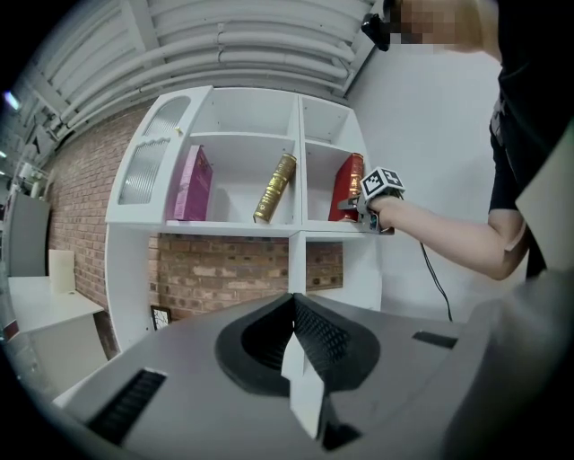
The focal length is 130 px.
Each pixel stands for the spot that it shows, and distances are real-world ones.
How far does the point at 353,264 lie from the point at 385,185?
0.386 meters

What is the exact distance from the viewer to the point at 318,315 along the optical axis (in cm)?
7.3

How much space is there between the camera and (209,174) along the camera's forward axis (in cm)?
46.4

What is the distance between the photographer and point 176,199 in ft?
1.109

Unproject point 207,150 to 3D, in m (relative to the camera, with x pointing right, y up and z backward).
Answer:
(-0.327, 0.308, -0.446)

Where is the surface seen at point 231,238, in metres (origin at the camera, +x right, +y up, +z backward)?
(-0.285, -0.051, -0.630)

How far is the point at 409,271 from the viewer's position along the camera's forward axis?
1.838 ft

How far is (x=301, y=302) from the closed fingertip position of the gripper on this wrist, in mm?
18

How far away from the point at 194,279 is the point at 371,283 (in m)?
0.785

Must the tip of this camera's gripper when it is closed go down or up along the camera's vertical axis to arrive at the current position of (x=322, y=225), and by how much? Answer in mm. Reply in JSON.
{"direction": "up", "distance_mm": 60}

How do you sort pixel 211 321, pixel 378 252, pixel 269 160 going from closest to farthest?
pixel 211 321 → pixel 378 252 → pixel 269 160

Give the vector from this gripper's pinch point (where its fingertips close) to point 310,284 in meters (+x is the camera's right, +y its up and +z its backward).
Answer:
(0.099, -0.241, -0.565)

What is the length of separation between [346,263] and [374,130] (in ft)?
3.150

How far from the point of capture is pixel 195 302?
54.5 cm

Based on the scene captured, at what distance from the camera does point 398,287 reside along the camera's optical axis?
0.610 m

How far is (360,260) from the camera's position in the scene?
507mm

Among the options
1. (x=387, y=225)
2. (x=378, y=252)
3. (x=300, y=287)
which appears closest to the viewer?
(x=387, y=225)

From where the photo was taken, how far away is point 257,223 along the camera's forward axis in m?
0.380

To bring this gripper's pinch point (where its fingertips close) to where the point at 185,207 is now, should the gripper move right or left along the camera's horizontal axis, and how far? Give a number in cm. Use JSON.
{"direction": "left", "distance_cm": 29.2}

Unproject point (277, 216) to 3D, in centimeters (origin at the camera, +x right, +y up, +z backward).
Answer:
(-6.0, 5.3, -63.3)

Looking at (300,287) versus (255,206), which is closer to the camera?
(300,287)

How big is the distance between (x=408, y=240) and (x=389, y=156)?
52.3 cm

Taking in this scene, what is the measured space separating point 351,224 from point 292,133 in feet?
1.377

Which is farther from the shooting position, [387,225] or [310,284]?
[310,284]

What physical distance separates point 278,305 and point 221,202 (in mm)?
609

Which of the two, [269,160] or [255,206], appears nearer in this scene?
[269,160]

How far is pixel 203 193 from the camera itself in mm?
424
